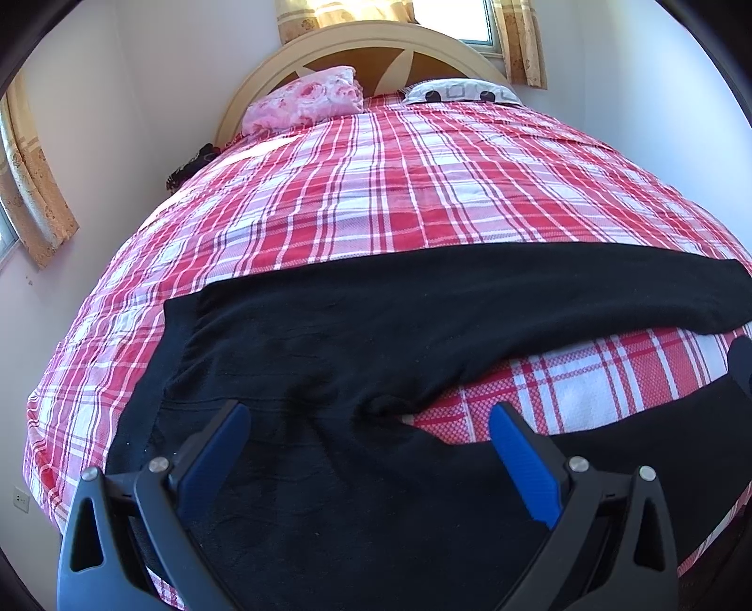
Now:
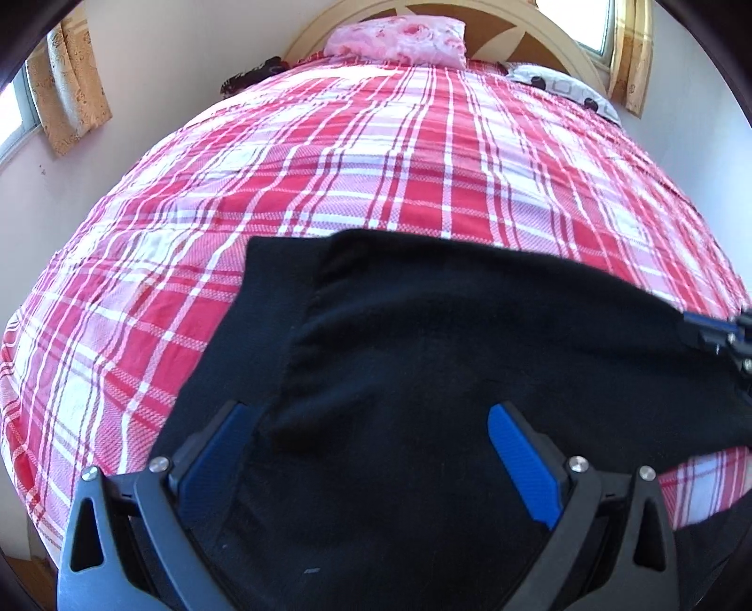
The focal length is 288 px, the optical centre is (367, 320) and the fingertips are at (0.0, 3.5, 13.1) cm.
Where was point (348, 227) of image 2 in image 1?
[219, 280]
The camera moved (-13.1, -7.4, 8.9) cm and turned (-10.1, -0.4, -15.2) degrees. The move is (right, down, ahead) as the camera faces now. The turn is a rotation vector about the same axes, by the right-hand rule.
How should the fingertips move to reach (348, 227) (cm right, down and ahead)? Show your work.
Same point in image 1: (219, 280)
Lens distortion: too large to triangulate
Depth ≈ 21.2 cm
Right of the camera ≈ -1.4 cm
Down from the camera ≈ -7.1 cm
Offset = (right, down, depth) - fingertips = (-1.4, -7.1, 21.2) - (0.0, 3.5, 13.1) = (-1.4, -10.6, 8.1) cm
If I closed now, would that point be between the fingertips? no
